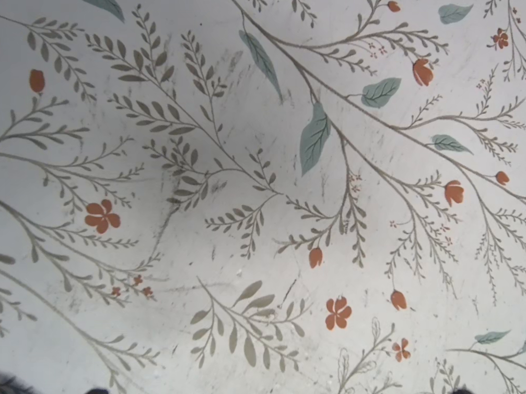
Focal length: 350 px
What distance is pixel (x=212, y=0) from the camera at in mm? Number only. 191
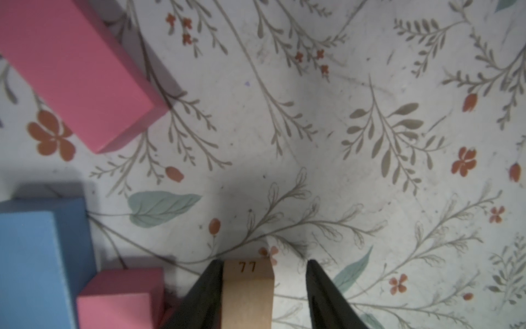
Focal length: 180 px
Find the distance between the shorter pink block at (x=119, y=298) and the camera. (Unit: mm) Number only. 76
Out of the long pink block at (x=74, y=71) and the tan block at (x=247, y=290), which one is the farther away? tan block
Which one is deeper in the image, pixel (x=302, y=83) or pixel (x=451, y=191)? pixel (x=451, y=191)
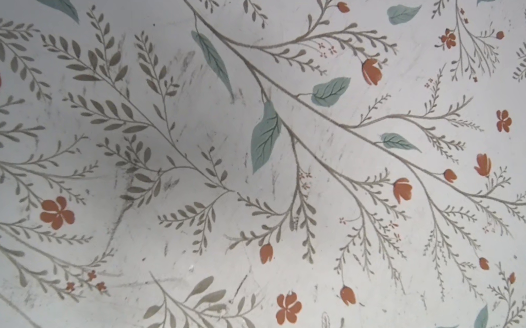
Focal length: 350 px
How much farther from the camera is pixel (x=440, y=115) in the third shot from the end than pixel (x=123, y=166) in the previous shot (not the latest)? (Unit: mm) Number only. 139
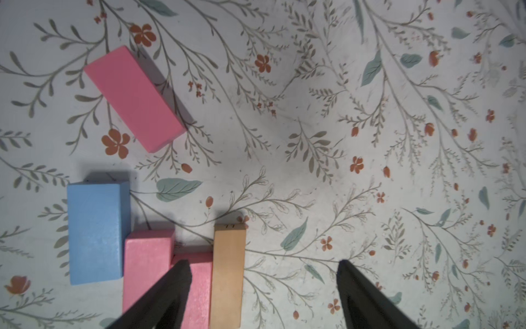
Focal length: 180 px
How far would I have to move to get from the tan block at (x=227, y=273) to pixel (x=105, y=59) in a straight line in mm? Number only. 158
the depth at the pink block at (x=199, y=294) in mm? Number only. 136
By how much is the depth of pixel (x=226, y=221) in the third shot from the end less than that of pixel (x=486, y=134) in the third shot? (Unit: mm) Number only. 178
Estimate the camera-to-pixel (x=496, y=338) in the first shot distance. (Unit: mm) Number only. 214
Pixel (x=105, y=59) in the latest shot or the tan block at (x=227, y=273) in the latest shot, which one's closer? pixel (x=105, y=59) in the latest shot
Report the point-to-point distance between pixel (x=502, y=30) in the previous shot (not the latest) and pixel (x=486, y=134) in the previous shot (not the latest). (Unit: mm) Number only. 82
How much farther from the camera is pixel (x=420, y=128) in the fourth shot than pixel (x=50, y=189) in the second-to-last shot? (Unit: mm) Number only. 52
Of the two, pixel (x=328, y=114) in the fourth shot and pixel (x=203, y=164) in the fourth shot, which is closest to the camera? pixel (x=203, y=164) in the fourth shot
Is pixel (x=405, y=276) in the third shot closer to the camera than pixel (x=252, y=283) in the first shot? no
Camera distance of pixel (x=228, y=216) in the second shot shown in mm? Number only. 92
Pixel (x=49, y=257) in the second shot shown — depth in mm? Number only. 70
